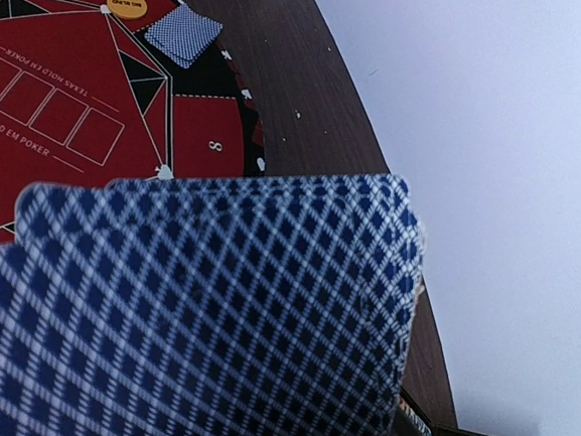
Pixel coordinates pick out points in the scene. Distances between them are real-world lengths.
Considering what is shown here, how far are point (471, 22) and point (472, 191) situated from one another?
26.0 centimetres

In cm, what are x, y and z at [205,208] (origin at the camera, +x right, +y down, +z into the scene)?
(-1.2, -0.1, 4.9)

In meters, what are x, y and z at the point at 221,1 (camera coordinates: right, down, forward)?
(-0.097, -0.303, 0.407)

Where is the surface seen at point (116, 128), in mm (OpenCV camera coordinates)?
(-148, -76, 258)

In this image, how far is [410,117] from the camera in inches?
19.88

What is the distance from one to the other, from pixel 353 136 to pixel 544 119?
28.3cm

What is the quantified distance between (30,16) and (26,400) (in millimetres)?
354

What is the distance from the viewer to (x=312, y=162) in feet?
1.357

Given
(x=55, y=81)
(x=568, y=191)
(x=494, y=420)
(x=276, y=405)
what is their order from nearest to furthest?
(x=276, y=405) → (x=55, y=81) → (x=568, y=191) → (x=494, y=420)

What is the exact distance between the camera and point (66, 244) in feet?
0.132

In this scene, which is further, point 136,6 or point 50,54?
point 136,6

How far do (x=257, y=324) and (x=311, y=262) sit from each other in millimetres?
14

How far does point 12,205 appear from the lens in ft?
0.611

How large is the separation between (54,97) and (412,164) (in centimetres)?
48.2

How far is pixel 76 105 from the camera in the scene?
238mm

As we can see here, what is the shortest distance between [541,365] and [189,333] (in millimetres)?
540

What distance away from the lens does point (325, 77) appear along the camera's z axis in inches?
19.95

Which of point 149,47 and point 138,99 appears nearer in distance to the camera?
point 138,99

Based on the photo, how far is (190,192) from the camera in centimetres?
4.8

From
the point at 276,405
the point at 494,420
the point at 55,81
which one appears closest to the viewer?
the point at 276,405

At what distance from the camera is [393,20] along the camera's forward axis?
50.1 centimetres

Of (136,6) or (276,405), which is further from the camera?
(136,6)

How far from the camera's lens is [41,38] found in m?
0.226
